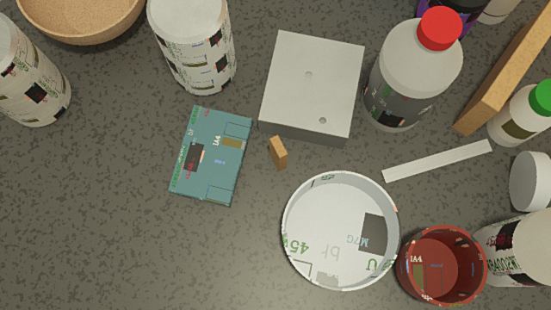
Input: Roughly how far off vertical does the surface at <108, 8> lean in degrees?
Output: 90°.
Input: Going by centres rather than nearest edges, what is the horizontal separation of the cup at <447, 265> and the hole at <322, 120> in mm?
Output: 165 millimetres.
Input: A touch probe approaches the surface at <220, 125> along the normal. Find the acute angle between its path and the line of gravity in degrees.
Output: 0°.
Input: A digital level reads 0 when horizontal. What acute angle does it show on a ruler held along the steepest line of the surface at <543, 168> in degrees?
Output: 14°.
